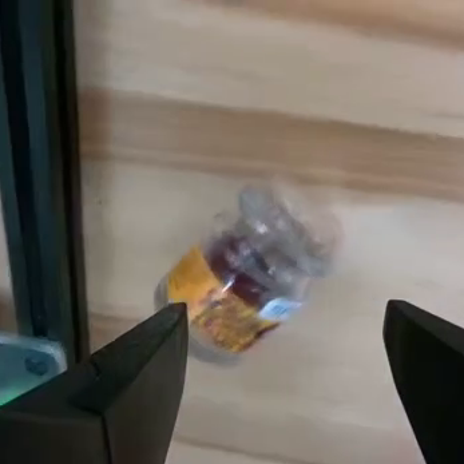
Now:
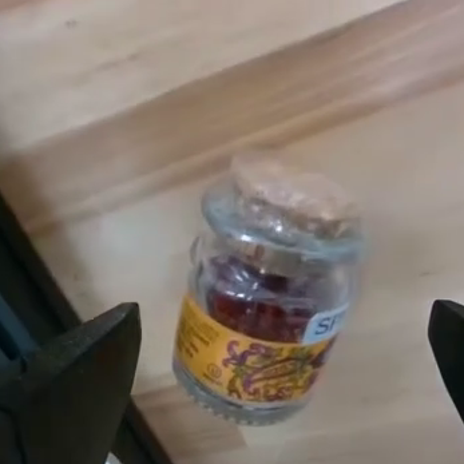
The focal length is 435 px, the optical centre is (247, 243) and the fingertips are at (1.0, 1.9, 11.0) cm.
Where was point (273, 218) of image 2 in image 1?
[284, 223]
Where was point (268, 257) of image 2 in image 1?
[267, 247]
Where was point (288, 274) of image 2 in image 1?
[273, 265]
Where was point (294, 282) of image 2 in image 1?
[275, 272]
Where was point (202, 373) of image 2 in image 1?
[179, 302]
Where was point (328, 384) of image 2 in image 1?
[255, 356]
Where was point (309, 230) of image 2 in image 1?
[302, 242]
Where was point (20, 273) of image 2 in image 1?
[64, 179]
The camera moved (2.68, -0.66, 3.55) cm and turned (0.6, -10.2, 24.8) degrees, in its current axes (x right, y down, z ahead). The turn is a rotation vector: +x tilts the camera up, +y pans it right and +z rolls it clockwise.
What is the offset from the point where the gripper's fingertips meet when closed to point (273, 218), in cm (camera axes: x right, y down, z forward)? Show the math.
Match in image 1: (284, 223)
Lens distortion: small
With the camera's turn undone = (284, 223) rotated by (-0.6, 10.2, -24.8) degrees = (350, 196)
Disparity in x = 350 − 273 = 77 px
Pixels from centre = 350 − 247 = 103 px
Depth = (focal length × move right − pixels from centre × move ahead) / disparity = (435 × 2.68 − 103 × 3.55) / 77 = (1165.8 − 365.65) / 77 = 800.15 / 77 = 10.4 cm
Right of the camera = (x − centre x) × depth / focal length = (273 − 247) × 10.4 / 435 = 0.6 cm
Down from the camera = (y − centre y) × depth / focal length = (218 − 243) × 10.4 / 435 = -0.6 cm
From the fingertips = (right, down, depth) − fingertips = (0.6, -0.6, 10.4) − (1.0, 1.9, 11.0) = (-0.4, -2.5, -0.6) cm
Would the fingertips close on that exact spot? no
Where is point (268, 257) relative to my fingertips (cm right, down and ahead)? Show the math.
Match in image 1: (267, 247)
Lens distortion: small
With the camera's turn undone = (267, 247) rotated by (-0.6, 10.2, -24.8) degrees = (344, 226)
Disparity in x = 344 − 268 = 76 px
Pixels from centre = 344 − 247 = 97 px
Depth = (focal length × move right − pixels from centre × move ahead) / disparity = (435 × 2.68 − 97 × 3.55) / 76 = (1165.8 − 344.35) / 76 = 821.45 / 76 = 10.8 cm
Right of the camera = (x − centre x) × depth / focal length = (268 − 247) × 10.8 / 435 = 0.5 cm
Down from the camera = (y − centre y) × depth / focal length = (257 − 243) × 10.8 / 435 = 0.3 cm
From the fingertips = (right, down, depth) − fingertips = (0.5, 0.3, 10.8) − (1.0, 1.9, 11.0) = (-0.5, -1.6, -0.2) cm
Would the fingertips close on that exact spot? maybe
